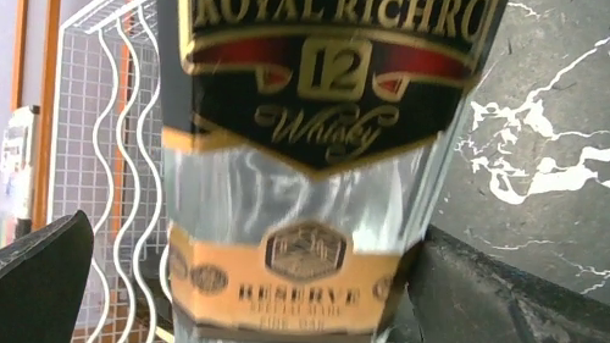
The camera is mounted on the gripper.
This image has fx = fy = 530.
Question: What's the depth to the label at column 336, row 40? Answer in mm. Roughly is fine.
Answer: Close to 88 mm.

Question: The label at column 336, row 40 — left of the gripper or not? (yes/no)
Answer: No

